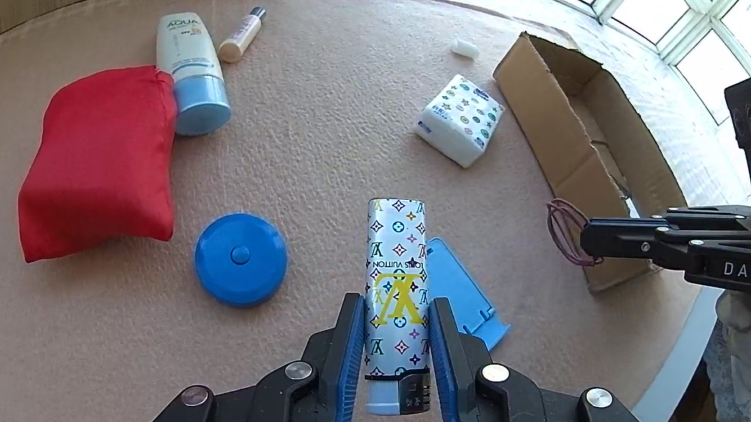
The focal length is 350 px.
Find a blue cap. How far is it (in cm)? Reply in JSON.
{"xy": [240, 252], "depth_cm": 16.6}
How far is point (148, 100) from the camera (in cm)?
15.3
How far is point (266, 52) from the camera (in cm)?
25.9
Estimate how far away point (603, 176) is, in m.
0.238
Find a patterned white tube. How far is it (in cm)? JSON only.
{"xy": [396, 362], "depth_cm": 10.9}
